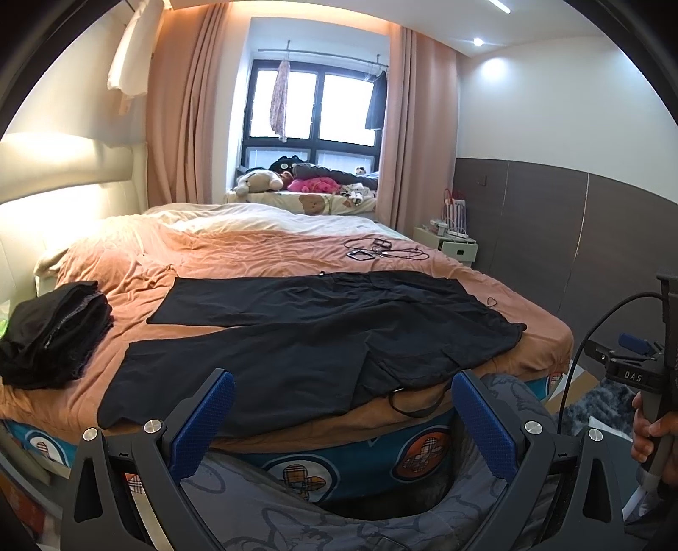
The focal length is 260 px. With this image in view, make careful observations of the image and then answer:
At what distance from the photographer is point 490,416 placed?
2.91 inches

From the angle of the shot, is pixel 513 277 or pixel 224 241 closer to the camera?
pixel 224 241

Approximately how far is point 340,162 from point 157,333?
2.617 meters

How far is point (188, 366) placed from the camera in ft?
1.222

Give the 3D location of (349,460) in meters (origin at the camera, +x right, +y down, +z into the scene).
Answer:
(0.017, 0.293, 0.399)

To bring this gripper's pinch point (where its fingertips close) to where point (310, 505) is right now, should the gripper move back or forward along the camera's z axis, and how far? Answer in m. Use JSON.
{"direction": "forward", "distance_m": 0.096}

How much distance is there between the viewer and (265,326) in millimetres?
503

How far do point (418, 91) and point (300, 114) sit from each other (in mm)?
1216

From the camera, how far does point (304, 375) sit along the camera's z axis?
0.391 meters

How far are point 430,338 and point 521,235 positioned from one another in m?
1.585

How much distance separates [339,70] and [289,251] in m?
2.414

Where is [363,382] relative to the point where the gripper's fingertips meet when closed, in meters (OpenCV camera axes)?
(0.035, 0.095, 0.244)

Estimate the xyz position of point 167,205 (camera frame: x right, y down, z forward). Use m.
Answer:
(-1.084, -0.560, 1.319)

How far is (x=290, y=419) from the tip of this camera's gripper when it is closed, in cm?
22.5

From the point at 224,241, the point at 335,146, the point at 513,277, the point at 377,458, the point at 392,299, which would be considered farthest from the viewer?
the point at 335,146

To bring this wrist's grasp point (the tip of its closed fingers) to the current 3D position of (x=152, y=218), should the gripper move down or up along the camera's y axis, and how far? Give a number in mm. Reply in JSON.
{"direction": "up", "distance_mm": 400}

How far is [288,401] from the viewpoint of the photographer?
1.107 ft

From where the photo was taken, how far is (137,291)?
60.6 centimetres

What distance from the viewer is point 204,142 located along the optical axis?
4.565 ft

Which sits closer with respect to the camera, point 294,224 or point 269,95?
point 294,224

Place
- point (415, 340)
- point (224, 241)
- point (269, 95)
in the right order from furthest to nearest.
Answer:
point (269, 95), point (224, 241), point (415, 340)

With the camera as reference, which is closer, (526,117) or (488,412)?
(488,412)

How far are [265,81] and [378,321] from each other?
8.771 ft

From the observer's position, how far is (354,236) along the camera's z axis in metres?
1.309

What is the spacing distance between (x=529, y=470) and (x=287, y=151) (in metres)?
2.815

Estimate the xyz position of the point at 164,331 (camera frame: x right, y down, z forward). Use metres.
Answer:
(-0.368, 0.076, 0.458)

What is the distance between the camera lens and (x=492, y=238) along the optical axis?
177.4 centimetres
